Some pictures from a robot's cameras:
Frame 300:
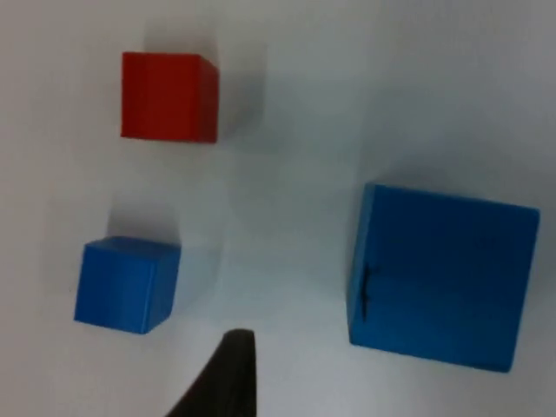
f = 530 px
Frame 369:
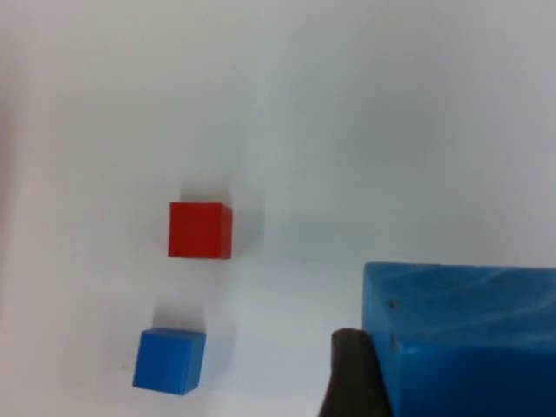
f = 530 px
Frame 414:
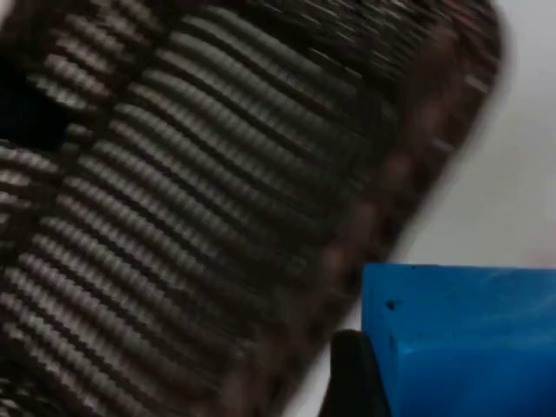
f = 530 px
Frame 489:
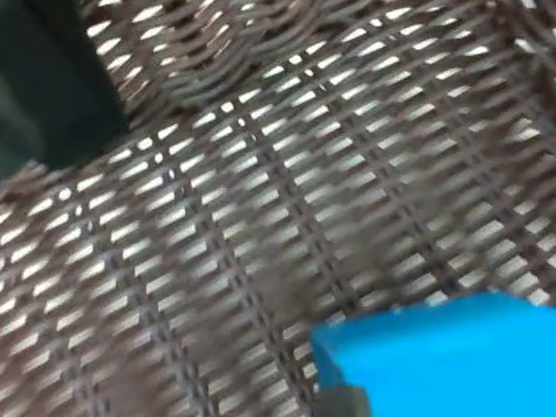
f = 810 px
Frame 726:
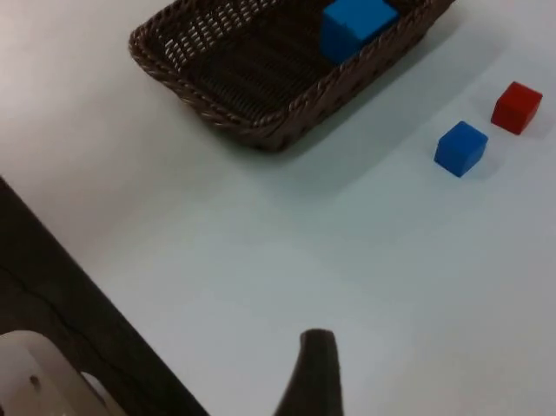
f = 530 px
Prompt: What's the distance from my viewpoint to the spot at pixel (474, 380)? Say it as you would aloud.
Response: Thirty-five centimetres.

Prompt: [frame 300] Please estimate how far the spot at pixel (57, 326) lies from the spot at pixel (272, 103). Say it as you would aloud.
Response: Fourteen centimetres.

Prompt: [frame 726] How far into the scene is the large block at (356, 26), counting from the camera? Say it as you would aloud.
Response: Forty-seven centimetres.

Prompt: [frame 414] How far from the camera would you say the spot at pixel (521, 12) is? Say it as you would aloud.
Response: Forty centimetres.

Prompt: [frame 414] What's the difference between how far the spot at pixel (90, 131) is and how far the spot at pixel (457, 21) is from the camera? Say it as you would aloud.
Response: Ten centimetres.

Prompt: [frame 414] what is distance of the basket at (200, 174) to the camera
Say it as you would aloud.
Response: Forty-one centimetres.

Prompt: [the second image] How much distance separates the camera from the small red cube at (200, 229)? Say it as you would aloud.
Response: Twenty-nine centimetres.

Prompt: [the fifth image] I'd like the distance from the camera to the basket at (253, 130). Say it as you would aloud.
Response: Forty-one centimetres.

